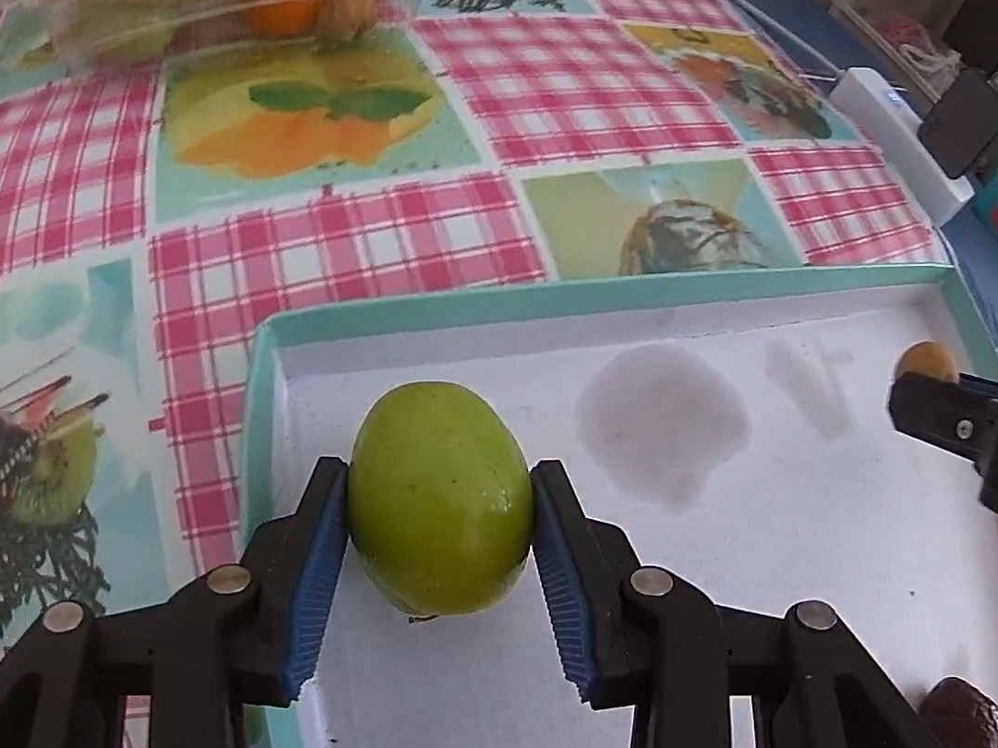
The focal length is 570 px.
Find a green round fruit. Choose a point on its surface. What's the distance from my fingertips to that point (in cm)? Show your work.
Where the fingertips would meet: at (431, 470), depth ≈ 13.1 cm
Green round fruit: at (439, 496), depth ≈ 9.7 cm
Forward = object depth − fingertip depth = 9.7 − 13.1 = -3.4 cm
Right of the fingertips ≈ 0.2 cm
Down from the fingertips ≈ -0.4 cm
Straight-line distance = √(forward² + right² + down²) = √((-3.4)² + 0.2² + (-0.4)²) = 3.4 cm
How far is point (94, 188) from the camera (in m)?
0.17
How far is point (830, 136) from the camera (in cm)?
24.0
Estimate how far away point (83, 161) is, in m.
0.18
